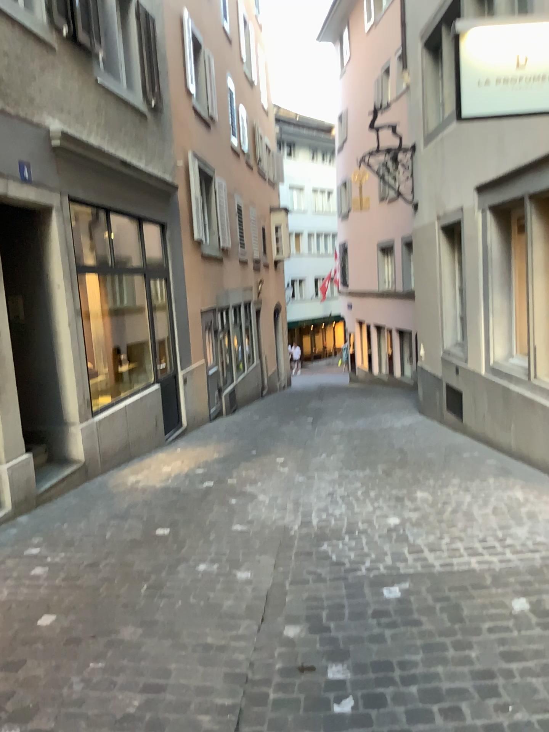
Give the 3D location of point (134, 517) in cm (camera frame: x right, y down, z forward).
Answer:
(-100, 115, 436)

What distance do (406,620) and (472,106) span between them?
10.3ft

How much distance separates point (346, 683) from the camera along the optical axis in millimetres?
2246

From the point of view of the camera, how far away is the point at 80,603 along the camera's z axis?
119 inches

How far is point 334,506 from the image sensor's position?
176 inches

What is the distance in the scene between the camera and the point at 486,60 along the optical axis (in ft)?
12.3

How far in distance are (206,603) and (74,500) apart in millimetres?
2341

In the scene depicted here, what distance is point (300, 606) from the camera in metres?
2.89

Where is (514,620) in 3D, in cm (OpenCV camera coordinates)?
(103, 112, 259)

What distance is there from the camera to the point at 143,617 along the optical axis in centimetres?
284

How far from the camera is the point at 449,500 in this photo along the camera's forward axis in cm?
437

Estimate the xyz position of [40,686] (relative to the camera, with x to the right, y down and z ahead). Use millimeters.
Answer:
(-885, 1246, 2297)

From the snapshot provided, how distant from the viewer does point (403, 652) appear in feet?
7.93

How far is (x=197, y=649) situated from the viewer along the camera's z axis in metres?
2.54

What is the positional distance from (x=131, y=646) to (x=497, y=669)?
1.48 meters
